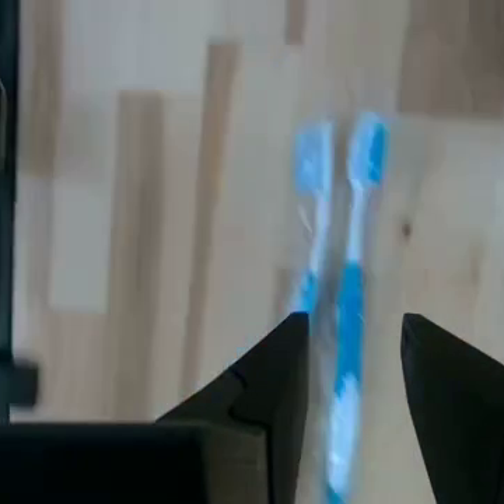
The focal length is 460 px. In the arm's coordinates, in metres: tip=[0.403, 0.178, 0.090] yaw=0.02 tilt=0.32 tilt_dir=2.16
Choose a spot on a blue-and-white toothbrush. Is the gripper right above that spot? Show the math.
Blue-and-white toothbrush: at (366, 161)
Going straight down, the gripper lands at: (373, 274)
Gap right in the picture ≈ -0.003 m
Gap up in the picture ≈ 0.049 m
Picture right, in the arm's axes = (cos(yaw), sin(yaw)) = (cos(0.02), sin(0.02)) = (1.000, 0.020)
Picture up, in the arm's axes = (-sin(yaw), cos(yaw)) = (-0.020, 1.000)
Move = gap right * picture right + gap up * picture up = -0.003 * (1.000, 0.020) + 0.049 * (-0.020, 1.000) = (-0.004, 0.049) m
Target = tip + move = (0.403, 0.178) + (-0.004, 0.049) = (0.399, 0.227) m
Length of the move = sqrt((-0.004)^2 + 0.049^2) = 0.049 m
Lined up (within 0.02 m)? 0.049 >= 0.02, so no
